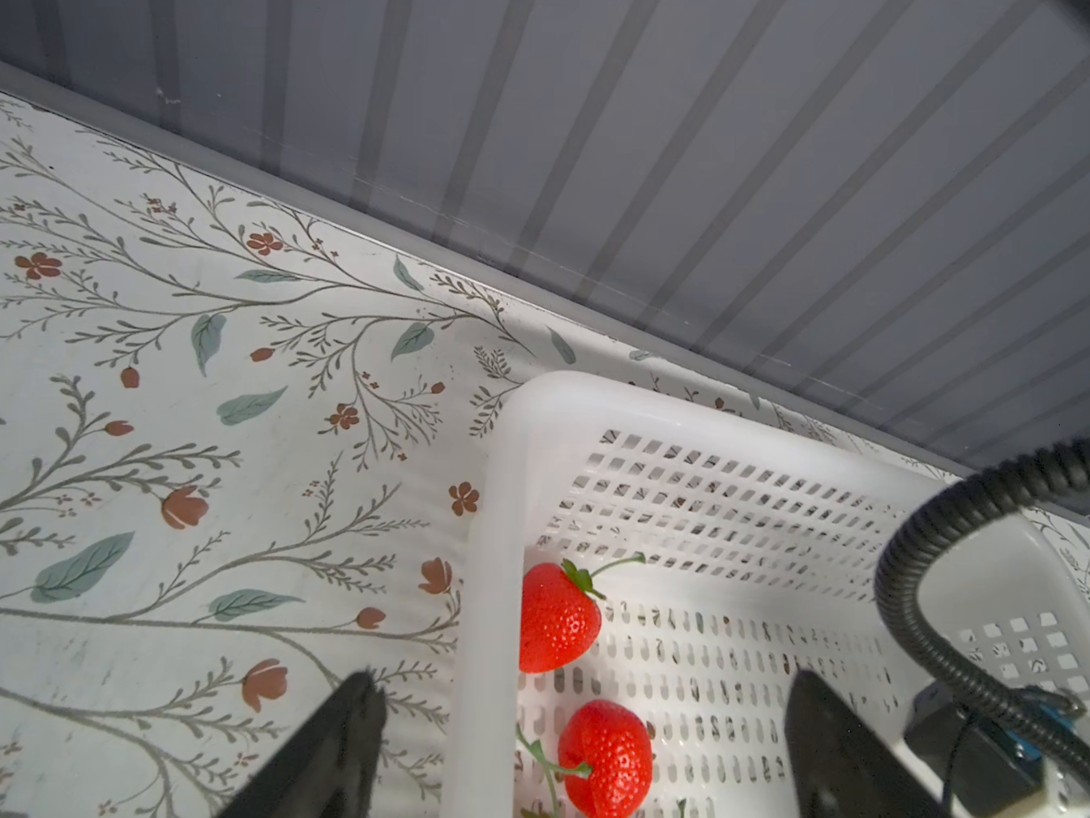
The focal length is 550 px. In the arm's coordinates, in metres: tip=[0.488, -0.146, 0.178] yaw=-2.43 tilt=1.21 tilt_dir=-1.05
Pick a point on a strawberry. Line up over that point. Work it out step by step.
Strawberry: at (604, 738)
Spot straight below the gripper: (477, 749)
Error right in the picture ≈ 0.071 m
Error up in the picture ≈ 0.017 m
Picture right, in the arm's axes = (cos(yaw), sin(yaw)) = (cos(-2.43), sin(-2.43)) = (-0.757, -0.653)
Picture up, in the arm's axes = (-sin(yaw), cos(yaw)) = (0.653, -0.757)
Move = error right × picture right + error up × picture up = 0.071 × (-0.757, -0.653) + 0.017 × (0.653, -0.757) = (-0.043, -0.059) m
Goal = tip + move = (0.488, -0.146) + (-0.043, -0.059) = (0.445, -0.205) m
Length of the move = √((-0.043)² + (-0.059)²) = 0.073 m
Already lined up (within 0.02 m)? 0.073 ≥ 0.02, so no
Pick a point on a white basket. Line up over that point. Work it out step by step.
White basket: at (761, 516)
Spot straight below the gripper: (477, 749)
Error right in the picture ≈ 0.147 m
Error up in the picture ≈ 0.109 m
Picture right, in the arm's axes = (cos(yaw), sin(yaw)) = (cos(-2.43), sin(-2.43)) = (-0.757, -0.653)
Picture up, in the arm's axes = (-sin(yaw), cos(yaw)) = (0.653, -0.757)
Move = error right × picture right + error up × picture up = 0.147 × (-0.757, -0.653) + 0.109 × (0.653, -0.757) = (-0.040, -0.179) m
Goal = tip + move = (0.488, -0.146) + (-0.040, -0.179) = (0.448, -0.325) m
Length of the move = √((-0.040)² + (-0.179)²) = 0.183 m
Already lined up (within 0.02 m)? 0.183 ≥ 0.02, so no
